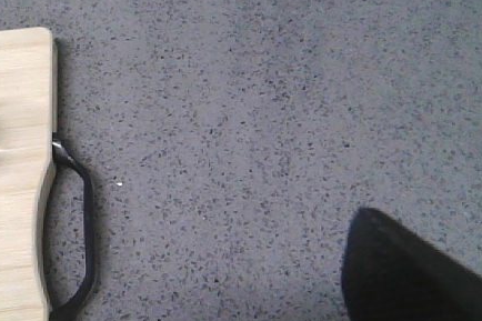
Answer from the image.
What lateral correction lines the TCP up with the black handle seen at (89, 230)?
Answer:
It comes to 3.9 centimeters left.
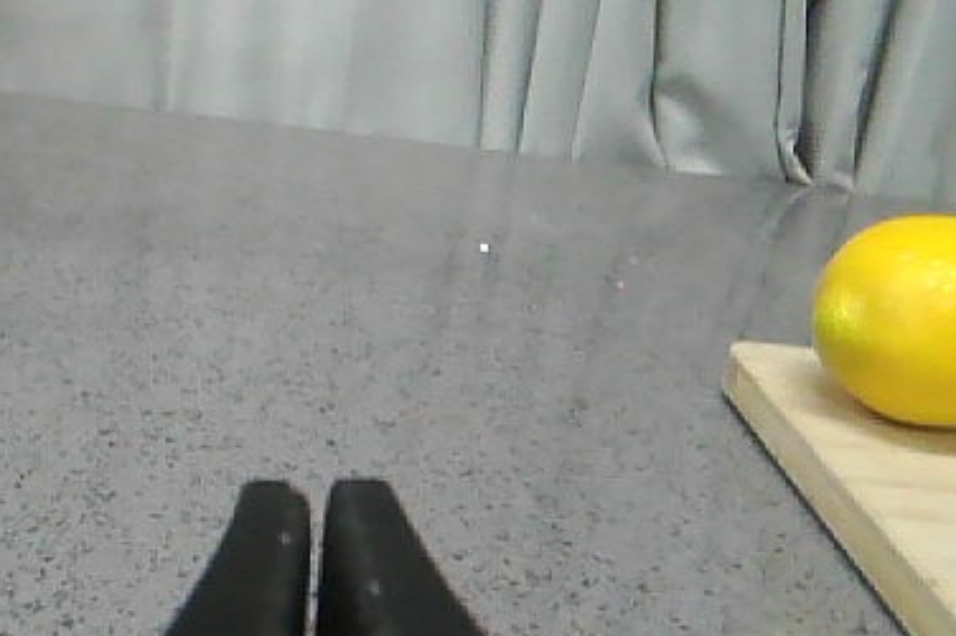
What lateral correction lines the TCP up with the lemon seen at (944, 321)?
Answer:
It comes to 18.5 centimeters right.
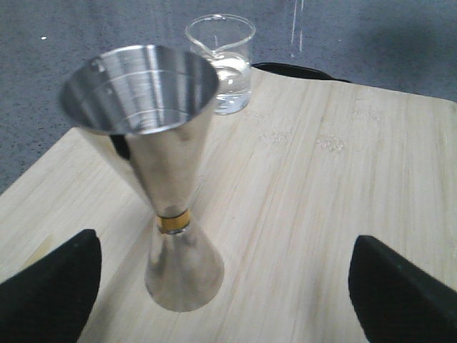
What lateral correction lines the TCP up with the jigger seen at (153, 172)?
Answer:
It comes to 2.2 centimeters left.
